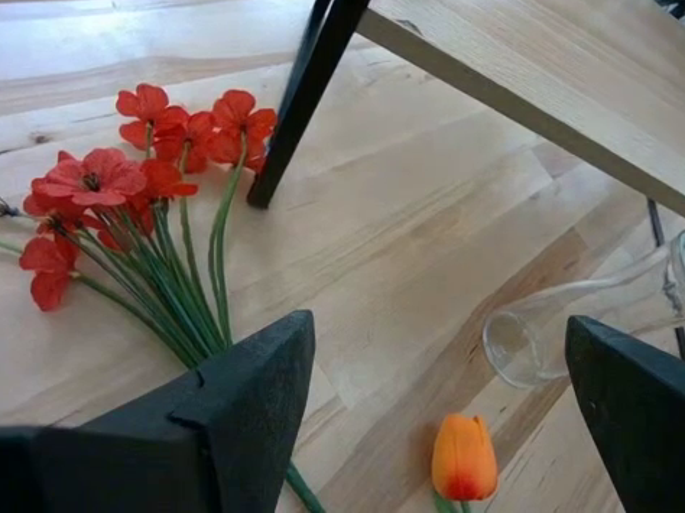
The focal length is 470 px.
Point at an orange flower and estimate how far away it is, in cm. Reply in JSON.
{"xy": [143, 106], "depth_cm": 25.3}
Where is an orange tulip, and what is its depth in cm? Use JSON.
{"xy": [464, 468], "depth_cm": 24.6}
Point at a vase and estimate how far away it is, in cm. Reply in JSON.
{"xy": [677, 288], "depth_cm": 23.5}
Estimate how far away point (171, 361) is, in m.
0.23
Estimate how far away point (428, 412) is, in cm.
28.3
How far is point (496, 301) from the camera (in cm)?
34.7
